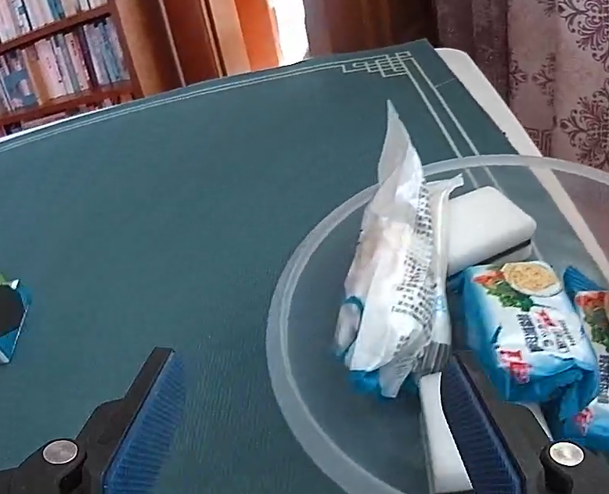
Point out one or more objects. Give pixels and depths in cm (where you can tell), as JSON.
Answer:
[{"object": "clear plastic bowl", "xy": [309, 403]}, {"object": "white sponge", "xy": [489, 219], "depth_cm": 24.1}]

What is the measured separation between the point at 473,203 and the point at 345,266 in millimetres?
78

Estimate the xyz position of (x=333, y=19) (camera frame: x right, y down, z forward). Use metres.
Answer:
(0.042, -0.328, 0.637)

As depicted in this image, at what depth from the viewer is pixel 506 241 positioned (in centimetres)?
23.5

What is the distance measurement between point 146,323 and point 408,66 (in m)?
0.402

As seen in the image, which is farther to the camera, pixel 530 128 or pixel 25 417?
pixel 530 128

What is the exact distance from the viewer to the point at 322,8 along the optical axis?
61.0 cm

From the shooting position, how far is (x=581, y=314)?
185 millimetres

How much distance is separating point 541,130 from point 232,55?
111.7cm

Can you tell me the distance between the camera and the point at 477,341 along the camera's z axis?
6.83 inches

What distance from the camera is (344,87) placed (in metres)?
0.489

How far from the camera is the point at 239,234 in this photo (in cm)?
32.8

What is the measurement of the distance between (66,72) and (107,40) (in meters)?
0.205

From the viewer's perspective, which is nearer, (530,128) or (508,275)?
(508,275)

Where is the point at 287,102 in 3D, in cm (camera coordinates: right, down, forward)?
(-1.8, -15.1, 48.5)

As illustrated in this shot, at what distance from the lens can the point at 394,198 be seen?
20.8cm

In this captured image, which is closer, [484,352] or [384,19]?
[484,352]

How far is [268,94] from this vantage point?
0.512m
